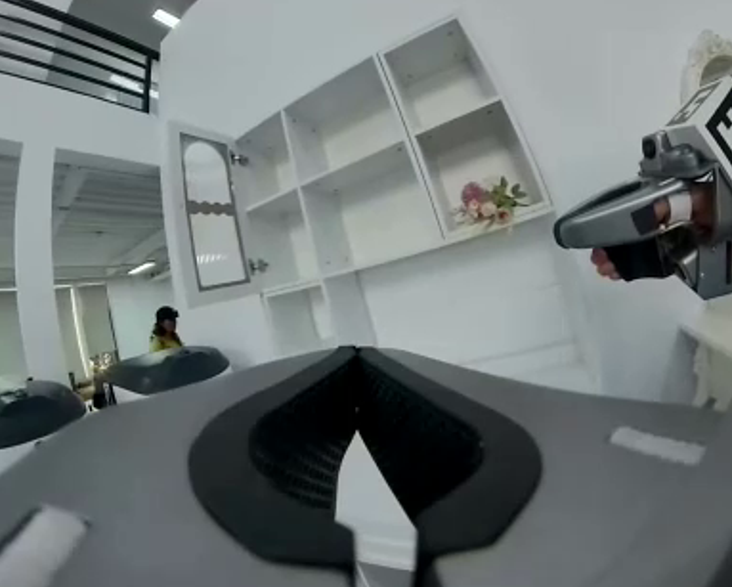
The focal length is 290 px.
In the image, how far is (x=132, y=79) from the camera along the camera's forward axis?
1.50 meters

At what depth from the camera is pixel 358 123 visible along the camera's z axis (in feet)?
3.24

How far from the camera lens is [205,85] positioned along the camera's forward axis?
1319mm

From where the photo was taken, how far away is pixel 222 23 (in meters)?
1.20

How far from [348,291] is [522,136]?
73.5 centimetres

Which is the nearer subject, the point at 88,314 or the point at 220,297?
the point at 220,297

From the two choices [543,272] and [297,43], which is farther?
[297,43]

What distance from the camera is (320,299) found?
4.060 ft

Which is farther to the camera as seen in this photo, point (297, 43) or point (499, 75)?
point (297, 43)

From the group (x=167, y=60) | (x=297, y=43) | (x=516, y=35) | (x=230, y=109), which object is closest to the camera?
(x=516, y=35)

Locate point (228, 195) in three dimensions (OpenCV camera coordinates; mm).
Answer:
(-507, -338, 943)

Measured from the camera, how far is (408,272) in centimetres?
105.0

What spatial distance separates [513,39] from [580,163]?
500 mm

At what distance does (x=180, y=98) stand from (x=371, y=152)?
1712 mm

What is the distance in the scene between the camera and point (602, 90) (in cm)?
62.8

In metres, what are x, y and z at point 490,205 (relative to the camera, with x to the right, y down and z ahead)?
(0.301, -0.199, 0.639)

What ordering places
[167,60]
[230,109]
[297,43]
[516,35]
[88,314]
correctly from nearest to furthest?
[516,35] → [297,43] → [230,109] → [167,60] → [88,314]

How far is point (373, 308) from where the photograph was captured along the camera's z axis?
113.5 cm

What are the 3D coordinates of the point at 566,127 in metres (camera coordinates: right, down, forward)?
(0.656, -0.487, 0.713)

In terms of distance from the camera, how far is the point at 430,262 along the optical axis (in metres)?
1.01

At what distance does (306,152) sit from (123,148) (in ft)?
5.07

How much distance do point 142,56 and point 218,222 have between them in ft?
7.96

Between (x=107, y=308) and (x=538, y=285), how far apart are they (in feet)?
22.83
